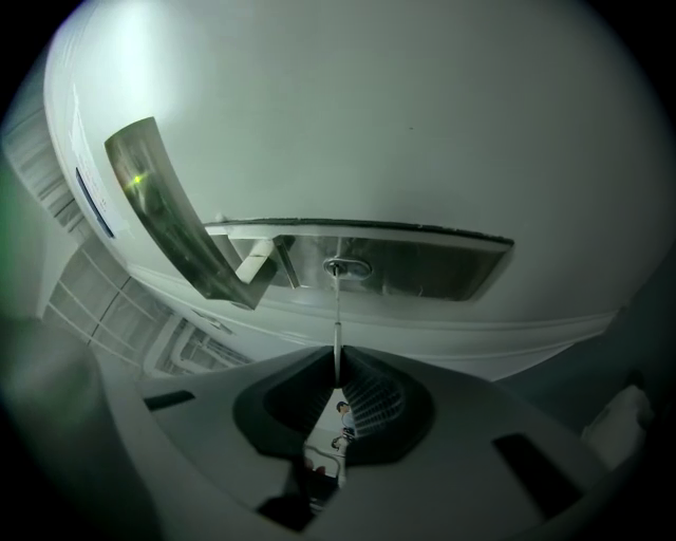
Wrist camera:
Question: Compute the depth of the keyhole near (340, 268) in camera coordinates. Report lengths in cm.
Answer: 12.5cm

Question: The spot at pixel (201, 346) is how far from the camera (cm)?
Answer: 97.4cm

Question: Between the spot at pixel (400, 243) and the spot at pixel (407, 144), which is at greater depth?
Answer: the spot at pixel (400, 243)

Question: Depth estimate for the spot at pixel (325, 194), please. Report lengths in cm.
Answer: 9.6cm

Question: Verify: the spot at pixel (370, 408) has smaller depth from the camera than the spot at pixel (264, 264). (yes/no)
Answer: yes

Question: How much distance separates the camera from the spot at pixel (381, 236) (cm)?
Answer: 10.1cm

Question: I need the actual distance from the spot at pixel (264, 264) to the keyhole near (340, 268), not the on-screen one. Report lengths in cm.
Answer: 6.1cm

